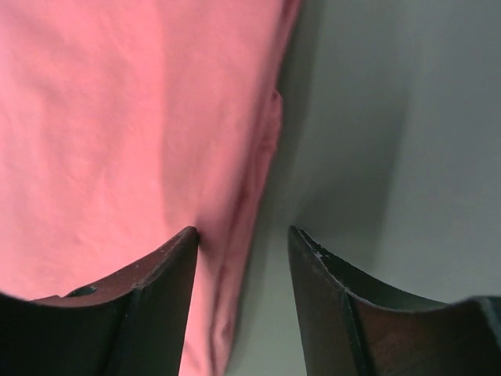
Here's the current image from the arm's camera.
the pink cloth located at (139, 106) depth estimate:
147 mm
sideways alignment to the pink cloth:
50 mm to the left
